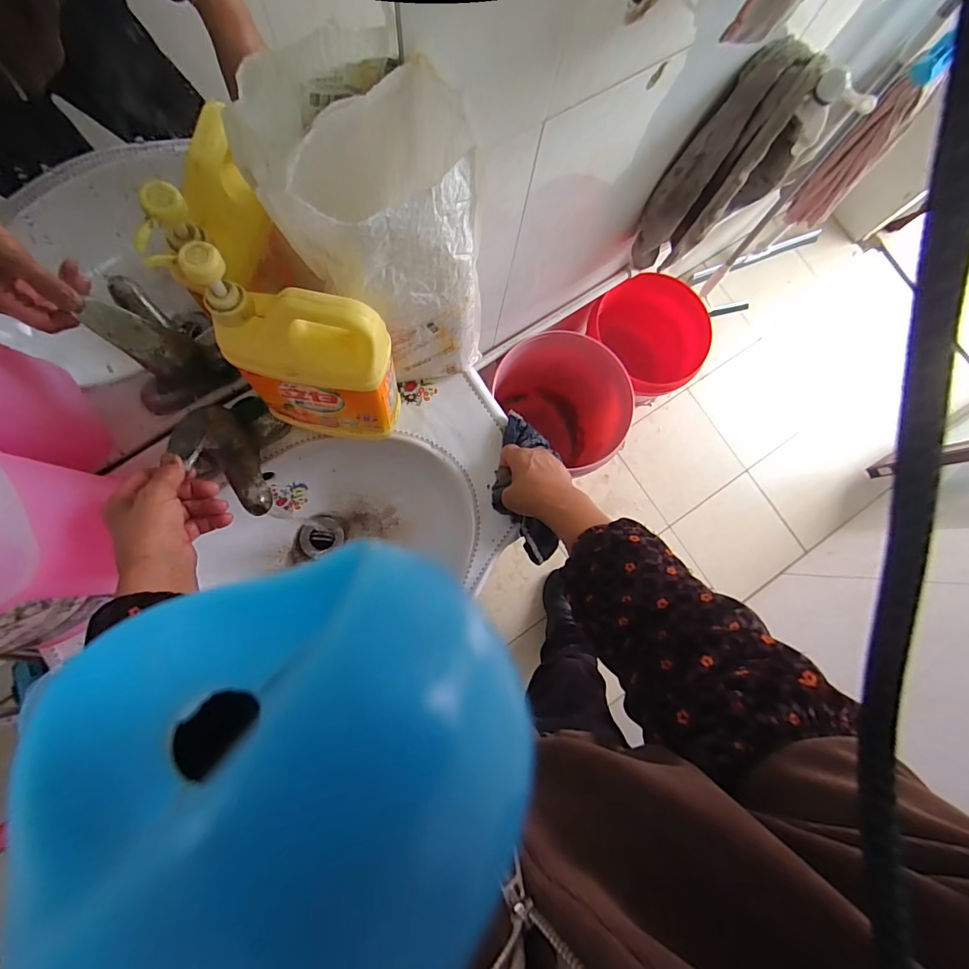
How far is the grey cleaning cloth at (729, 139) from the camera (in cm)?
72.4
